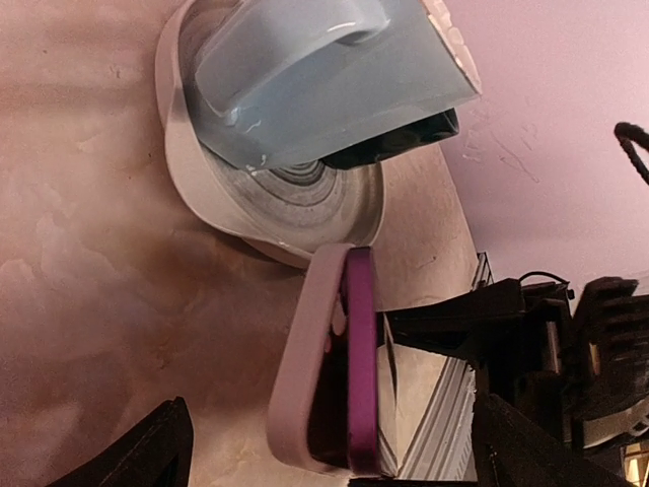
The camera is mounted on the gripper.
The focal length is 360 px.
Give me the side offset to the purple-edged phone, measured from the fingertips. 11 millimeters to the right
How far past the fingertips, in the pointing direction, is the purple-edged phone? 7 millimeters
